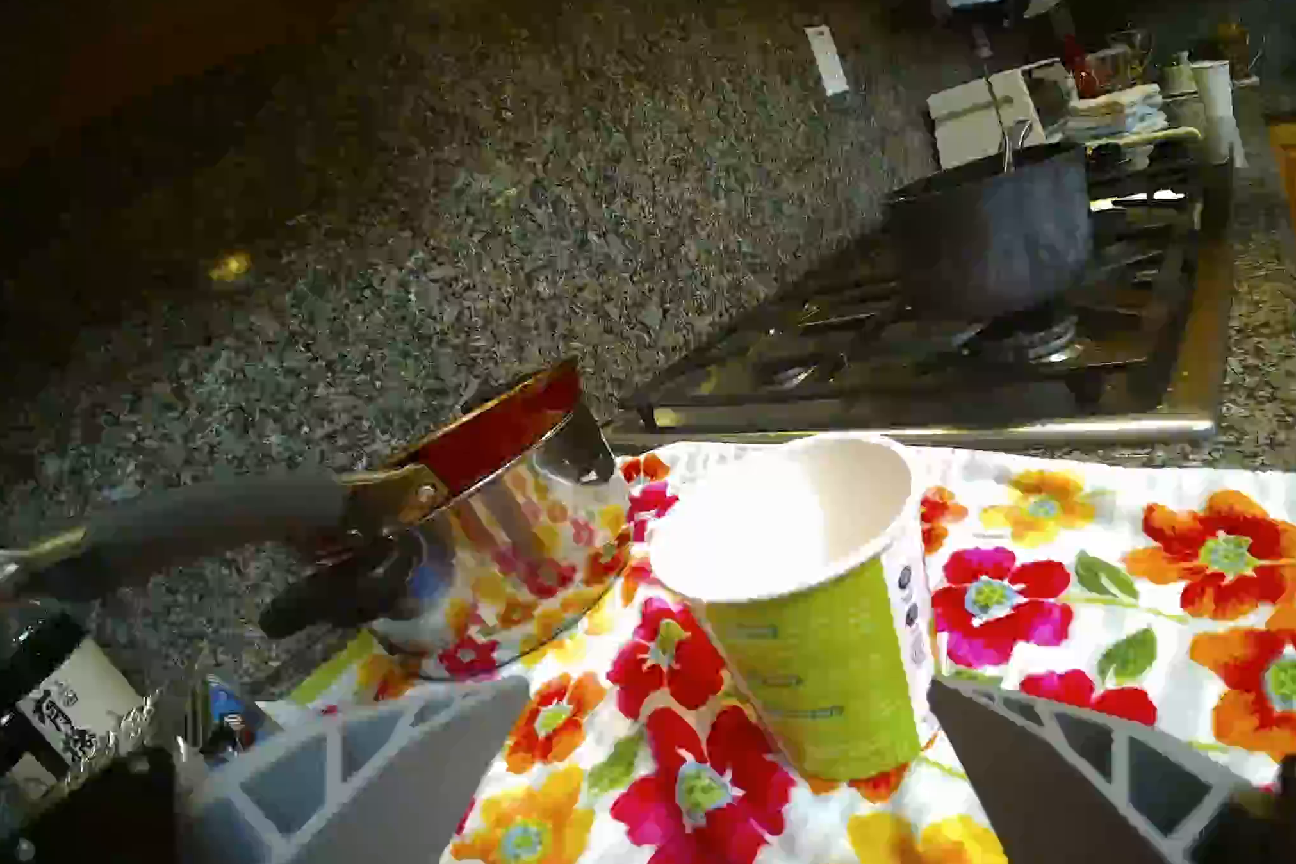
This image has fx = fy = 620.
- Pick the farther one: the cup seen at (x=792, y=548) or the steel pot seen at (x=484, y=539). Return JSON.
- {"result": "steel pot"}
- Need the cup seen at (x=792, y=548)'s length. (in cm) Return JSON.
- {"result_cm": 11.4}
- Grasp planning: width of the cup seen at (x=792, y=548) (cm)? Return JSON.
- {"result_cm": 6.6}
